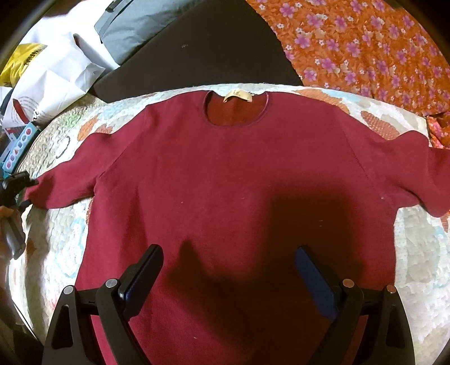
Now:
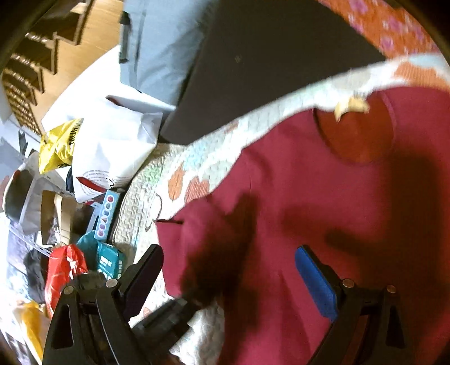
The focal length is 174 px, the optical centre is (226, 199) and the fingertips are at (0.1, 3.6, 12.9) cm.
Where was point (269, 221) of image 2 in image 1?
[142, 151]
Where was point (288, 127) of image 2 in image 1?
[185, 97]
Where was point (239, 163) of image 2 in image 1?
[140, 114]
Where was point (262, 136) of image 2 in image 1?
[164, 100]
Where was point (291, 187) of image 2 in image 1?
[167, 132]
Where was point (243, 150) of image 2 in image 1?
[147, 106]
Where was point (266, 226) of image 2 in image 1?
[138, 155]
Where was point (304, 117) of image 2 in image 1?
[200, 94]
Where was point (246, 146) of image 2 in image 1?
[150, 104]
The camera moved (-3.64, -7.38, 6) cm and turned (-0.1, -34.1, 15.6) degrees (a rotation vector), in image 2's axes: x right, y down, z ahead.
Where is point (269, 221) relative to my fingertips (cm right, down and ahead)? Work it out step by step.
Same point in image 1: (142, 151)
Lens distortion: large, but it has little effect on this depth
Without the rotation = (142, 151) rotated by (0.1, 34.1, -15.6) degrees = (242, 164)
Parallax in y = 164 - 221 = -57 px
Pixels from centre = 164 - 199 = -35 px
Depth = (focal length * move down - pixels from centre * move ahead) / parallax = (174 * (-7.38) - (-35) * 6) / (-57) = (-1284.12 - (-210)) / (-57) = -1074.12 / (-57) = 18.8 cm
Right of the camera ≈ 4.8 cm
Down from the camera ≈ 2.4 cm
From the fingertips = (right, down, depth) - fingertips = (4.8, 2.4, 18.8) - (0.1, 3.6, 12.9) = (4.7, -1.2, 5.9) cm
Would the fingertips close on that exact spot? no
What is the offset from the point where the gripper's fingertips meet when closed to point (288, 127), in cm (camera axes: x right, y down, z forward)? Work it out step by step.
Same point in image 1: (185, 97)
Lens distortion: too large to triangulate
Depth by eye ≈ 19.5 cm
Right of the camera ≈ 7.8 cm
Down from the camera ≈ -9.1 cm
From the fingertips = (right, down, depth) - fingertips = (7.8, -9.1, 19.5) - (0.1, 3.6, 12.9) = (7.7, -12.7, 6.6) cm
Would the fingertips close on that exact spot? no
